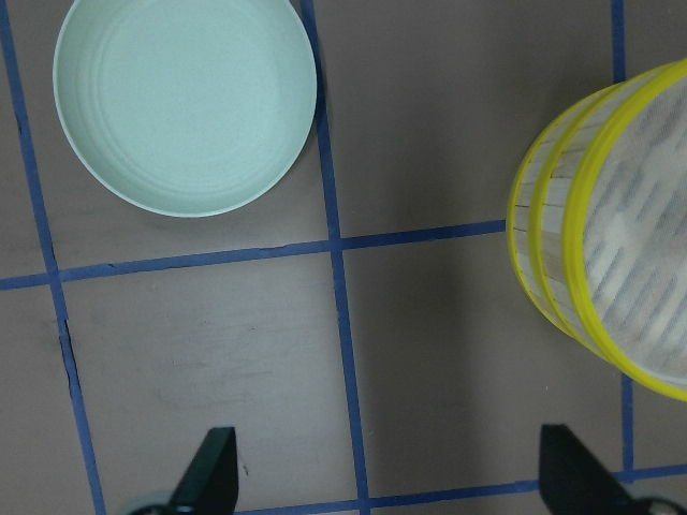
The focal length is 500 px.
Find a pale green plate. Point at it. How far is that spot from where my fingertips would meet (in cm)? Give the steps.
Where the fingertips would meet: pixel (384, 437), depth ≈ 16.0 cm
Pale green plate: pixel (183, 103), depth ≈ 40.0 cm
Forward = object depth - fingertip depth = 40.0 - 16.0 = 24.0 cm
Right of the fingertips ≈ -14.5 cm
Down from the fingertips ≈ -18.2 cm
Distance = sqrt(forward^2 + right^2 + down^2) = sqrt(24.0^2 + (-14.5)^2 + (-18.2)^2) = 33.4 cm
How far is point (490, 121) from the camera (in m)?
0.404
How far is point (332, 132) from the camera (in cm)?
40.6
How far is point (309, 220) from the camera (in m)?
0.417
